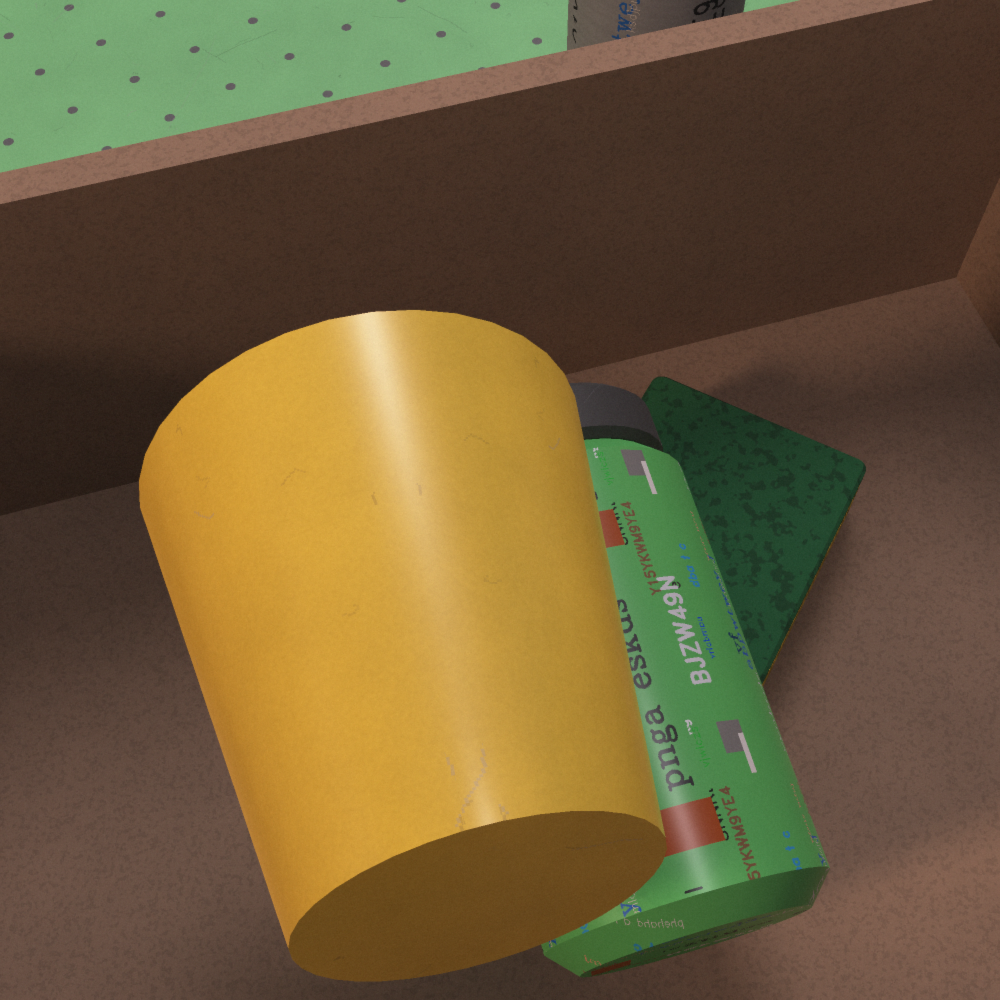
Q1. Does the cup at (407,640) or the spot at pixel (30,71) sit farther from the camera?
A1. Of the pair the cup at (407,640) and the spot at pixel (30,71), the one farther out is the spot at pixel (30,71).

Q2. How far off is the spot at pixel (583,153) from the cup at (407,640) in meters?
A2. The Euclidean distance from the cup at (407,640) to the spot at pixel (583,153) measures 0.175 meters.

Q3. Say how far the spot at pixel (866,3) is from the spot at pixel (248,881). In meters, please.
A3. The distance separating the spot at pixel (866,3) and the spot at pixel (248,881) is roughly 0.265 meters.

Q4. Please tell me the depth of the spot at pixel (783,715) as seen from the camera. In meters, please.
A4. The spot at pixel (783,715) lies at roughly 0.342 meters from the camera.

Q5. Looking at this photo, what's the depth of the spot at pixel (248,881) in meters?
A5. The camera sees the spot at pixel (248,881) at a depth of 0.322 meters.

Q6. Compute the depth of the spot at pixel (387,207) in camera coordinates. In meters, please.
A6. The camera's distance to the spot at pixel (387,207) comes out to 0.317 meters.

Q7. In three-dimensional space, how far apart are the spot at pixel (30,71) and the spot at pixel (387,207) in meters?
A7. Straight-line distance, the spot at pixel (30,71) to the spot at pixel (387,207): 0.237 meters.

